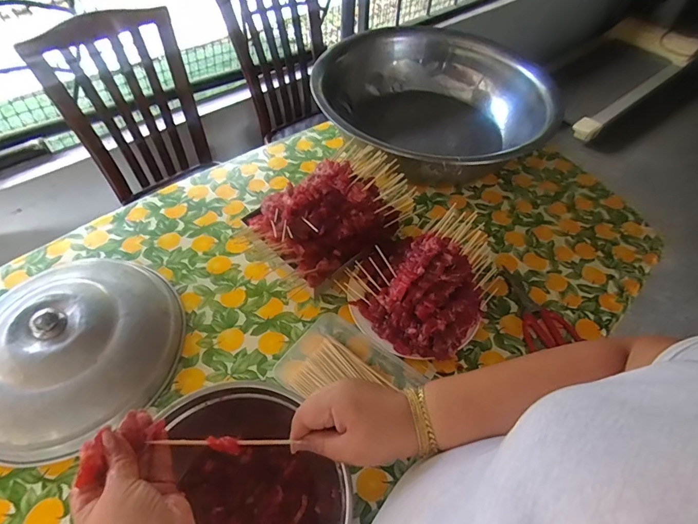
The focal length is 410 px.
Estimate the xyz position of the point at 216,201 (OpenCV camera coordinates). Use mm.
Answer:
(-311, -141, 958)

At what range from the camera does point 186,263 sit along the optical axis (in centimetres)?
84.2

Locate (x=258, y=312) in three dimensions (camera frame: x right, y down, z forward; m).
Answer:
(-0.172, 0.097, 0.779)

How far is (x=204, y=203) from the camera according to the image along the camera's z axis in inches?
37.59

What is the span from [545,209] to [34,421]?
3.584ft

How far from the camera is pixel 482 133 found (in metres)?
1.18

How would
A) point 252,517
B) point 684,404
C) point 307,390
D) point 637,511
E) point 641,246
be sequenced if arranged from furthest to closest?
1. point 641,246
2. point 307,390
3. point 252,517
4. point 684,404
5. point 637,511

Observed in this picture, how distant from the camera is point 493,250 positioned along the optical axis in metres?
0.91

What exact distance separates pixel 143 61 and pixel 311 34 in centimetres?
68.0

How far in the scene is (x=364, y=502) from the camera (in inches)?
23.38

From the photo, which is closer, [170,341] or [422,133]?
[170,341]

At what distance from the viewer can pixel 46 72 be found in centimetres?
109.3

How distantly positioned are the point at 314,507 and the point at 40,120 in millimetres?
1494

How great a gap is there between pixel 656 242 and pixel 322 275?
31.40 inches

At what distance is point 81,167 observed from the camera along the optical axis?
1.32 m

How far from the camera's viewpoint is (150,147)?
138.0cm

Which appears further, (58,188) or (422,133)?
(58,188)

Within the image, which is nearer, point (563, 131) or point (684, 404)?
point (684, 404)

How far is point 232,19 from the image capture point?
135.1cm

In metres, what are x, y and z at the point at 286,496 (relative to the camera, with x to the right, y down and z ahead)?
(-0.086, 0.321, 0.557)

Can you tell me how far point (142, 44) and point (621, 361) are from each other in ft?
4.69

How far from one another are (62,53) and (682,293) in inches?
98.23

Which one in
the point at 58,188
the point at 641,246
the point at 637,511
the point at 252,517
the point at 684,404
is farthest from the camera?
the point at 58,188
